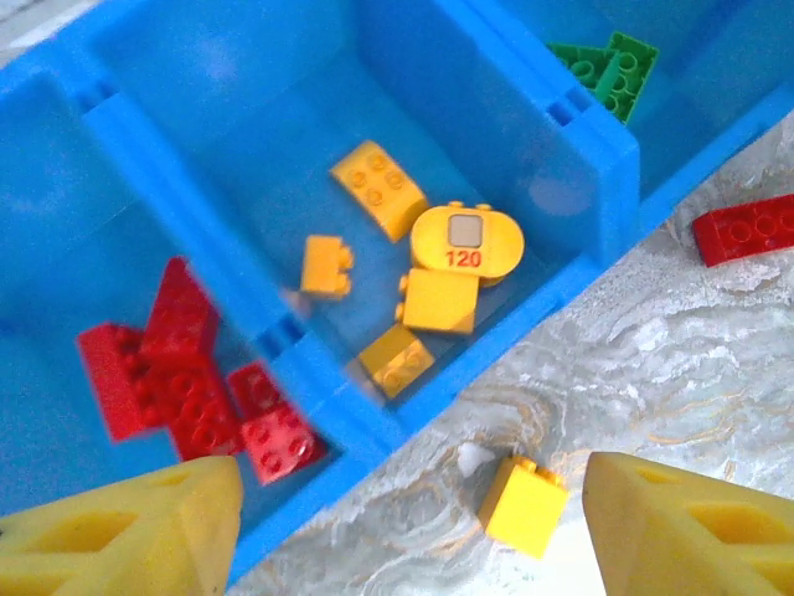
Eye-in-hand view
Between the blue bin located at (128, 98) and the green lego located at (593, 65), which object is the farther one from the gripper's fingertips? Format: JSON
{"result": "green lego"}
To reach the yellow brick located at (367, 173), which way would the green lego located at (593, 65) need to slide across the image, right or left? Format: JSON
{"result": "left"}
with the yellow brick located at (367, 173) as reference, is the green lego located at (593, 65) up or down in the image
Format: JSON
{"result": "up"}
